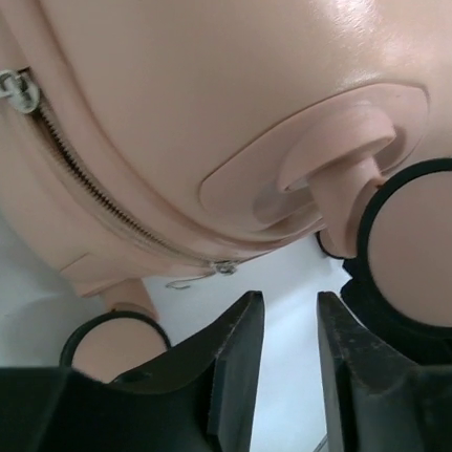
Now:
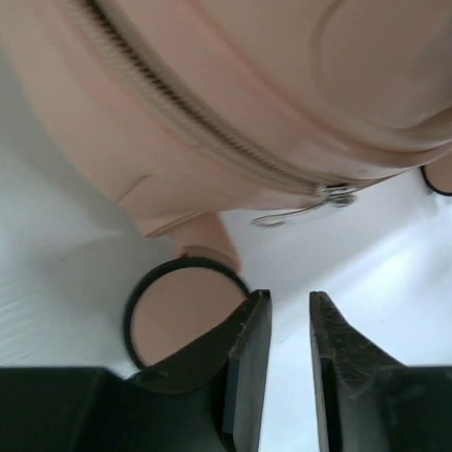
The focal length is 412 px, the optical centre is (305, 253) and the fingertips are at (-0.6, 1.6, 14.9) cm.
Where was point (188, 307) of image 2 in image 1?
[117, 349]
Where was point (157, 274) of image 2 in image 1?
[94, 323]
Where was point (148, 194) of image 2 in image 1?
[87, 265]
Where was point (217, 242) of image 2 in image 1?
[140, 300]
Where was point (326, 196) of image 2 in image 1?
[216, 268]
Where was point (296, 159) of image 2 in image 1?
[195, 248]
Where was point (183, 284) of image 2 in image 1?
[114, 332]
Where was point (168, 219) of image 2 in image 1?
[101, 283]
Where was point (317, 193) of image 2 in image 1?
[210, 266]
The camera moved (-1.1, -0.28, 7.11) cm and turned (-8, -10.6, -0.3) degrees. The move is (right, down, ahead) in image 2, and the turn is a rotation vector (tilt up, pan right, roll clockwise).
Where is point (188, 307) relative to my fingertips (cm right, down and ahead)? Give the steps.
Match in image 1: (117, 349)
Lens distortion: small
With the camera's turn undone = (117, 349) rotated by (8, 10.6, 0.3) degrees = (205, 285)
Disparity in y = 285 - 307 = -22 px
Pixels from centre = 285 - 253 = 32 px
Depth = (focal length * move down - pixels from centre * move ahead) / disparity = (412 * (-0.28) - 32 * 7.11) / (-22) = (-115.36 - 227.52) / (-22) = -342.88 / (-22) = 15.6 cm
Right of the camera = (x - centre x) * depth / focal length = (188 - 305) * 15.6 / 412 = -4.4 cm
Down from the camera = (y - centre y) * depth / focal length = (307 - 253) * 15.6 / 412 = 2.0 cm
From the fingertips = (right, down, depth) - fingertips = (-4.4, 2.0, 15.6) - (-0.6, 1.6, 14.9) = (-3.8, 0.4, 0.7) cm
Would closing now pinch that exact spot? maybe
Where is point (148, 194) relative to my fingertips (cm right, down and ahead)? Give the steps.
Match in image 1: (87, 265)
Lens distortion: small, but the parallax is too slight for a reliable depth
Depth by eye ≈ 14.8 cm
Right of the camera = (x - centre x) * depth / focal length = (148 - 305) * 14.8 / 412 = -5.6 cm
Down from the camera = (y - centre y) * depth / focal length = (194 - 253) * 14.8 / 412 = -2.1 cm
From the fingertips = (right, down, depth) - fingertips = (-5.6, -2.1, 14.8) - (-0.6, 1.6, 14.9) = (-5.0, -3.7, -0.1) cm
Would closing now pinch that exact spot? no
